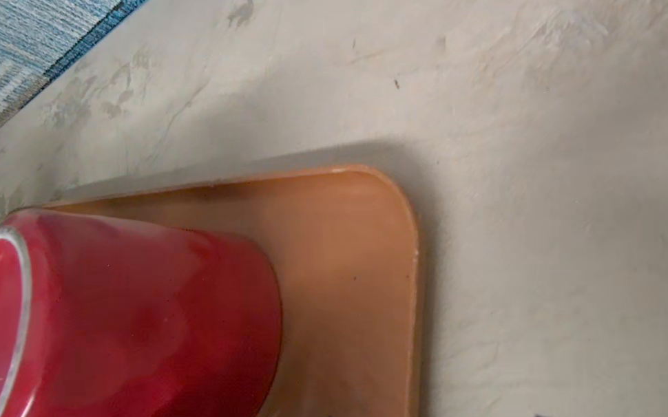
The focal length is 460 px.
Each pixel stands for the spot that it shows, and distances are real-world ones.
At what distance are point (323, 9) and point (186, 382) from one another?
168 millimetres

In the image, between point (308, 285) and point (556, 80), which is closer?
point (556, 80)

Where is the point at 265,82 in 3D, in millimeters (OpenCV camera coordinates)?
(-34, -63, 257)

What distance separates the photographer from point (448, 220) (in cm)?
16.8

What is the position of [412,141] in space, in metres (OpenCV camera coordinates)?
(0.033, -0.026, 0.186)

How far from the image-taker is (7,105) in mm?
539

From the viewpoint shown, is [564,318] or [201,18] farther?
[201,18]

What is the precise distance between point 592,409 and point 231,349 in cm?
13.1

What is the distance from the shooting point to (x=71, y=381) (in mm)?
157

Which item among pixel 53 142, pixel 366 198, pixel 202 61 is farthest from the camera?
pixel 53 142

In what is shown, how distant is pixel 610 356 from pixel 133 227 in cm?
17.3

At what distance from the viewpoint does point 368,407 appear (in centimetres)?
17.6

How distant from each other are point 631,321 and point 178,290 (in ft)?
0.500

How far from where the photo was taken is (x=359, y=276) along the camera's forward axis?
0.621ft

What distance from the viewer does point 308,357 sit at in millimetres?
201

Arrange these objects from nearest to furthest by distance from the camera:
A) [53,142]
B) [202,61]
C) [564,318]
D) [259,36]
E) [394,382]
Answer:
[564,318] → [394,382] → [259,36] → [202,61] → [53,142]

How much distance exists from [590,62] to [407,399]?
12.5 cm

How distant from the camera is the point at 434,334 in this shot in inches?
6.47

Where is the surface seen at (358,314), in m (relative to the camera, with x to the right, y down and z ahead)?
(0.011, 0.039, 0.187)

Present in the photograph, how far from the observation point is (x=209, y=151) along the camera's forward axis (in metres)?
0.277

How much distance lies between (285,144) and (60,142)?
0.834 ft

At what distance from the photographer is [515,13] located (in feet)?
0.538

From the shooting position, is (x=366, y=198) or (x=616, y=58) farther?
(x=366, y=198)
